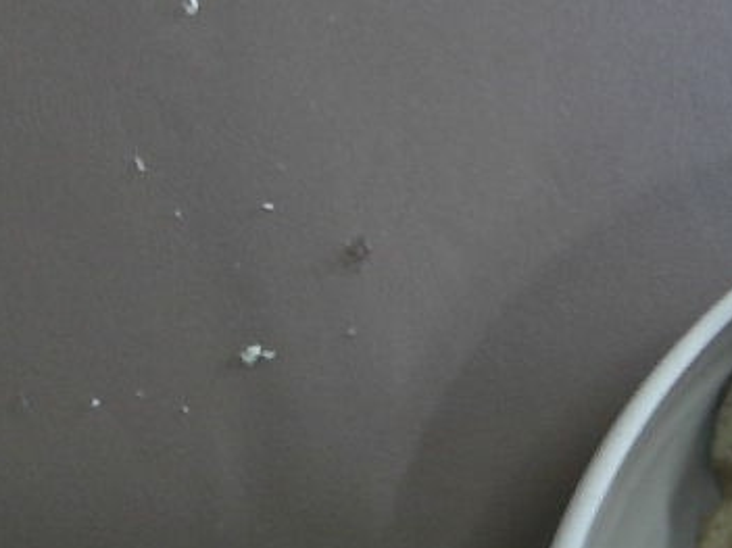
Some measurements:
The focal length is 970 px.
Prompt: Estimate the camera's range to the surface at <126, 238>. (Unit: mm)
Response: about 156 millimetres

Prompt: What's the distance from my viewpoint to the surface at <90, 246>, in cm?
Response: about 15.5 centimetres

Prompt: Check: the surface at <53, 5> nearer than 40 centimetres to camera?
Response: yes

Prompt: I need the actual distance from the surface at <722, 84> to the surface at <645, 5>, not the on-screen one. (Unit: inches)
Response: about 0.9 inches

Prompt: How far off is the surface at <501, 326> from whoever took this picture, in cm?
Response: about 17.0 centimetres

